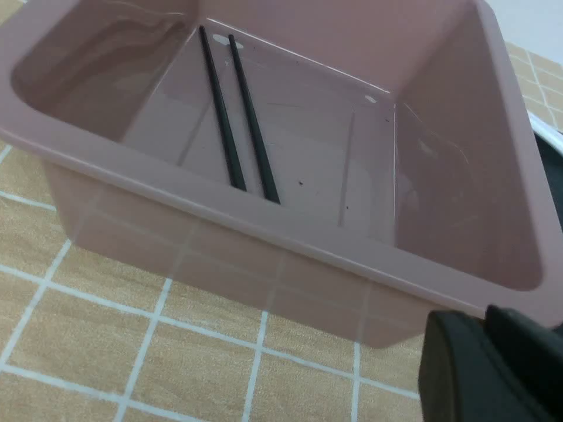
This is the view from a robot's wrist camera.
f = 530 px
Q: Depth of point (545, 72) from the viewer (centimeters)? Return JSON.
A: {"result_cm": 59.0}
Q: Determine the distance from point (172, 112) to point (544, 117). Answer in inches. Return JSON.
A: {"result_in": 14.5}
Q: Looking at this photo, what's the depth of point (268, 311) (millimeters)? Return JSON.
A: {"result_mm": 250}
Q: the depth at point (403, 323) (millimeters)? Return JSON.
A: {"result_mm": 221}
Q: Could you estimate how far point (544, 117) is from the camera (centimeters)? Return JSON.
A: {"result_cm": 51.1}
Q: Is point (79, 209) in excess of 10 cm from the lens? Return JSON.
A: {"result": true}
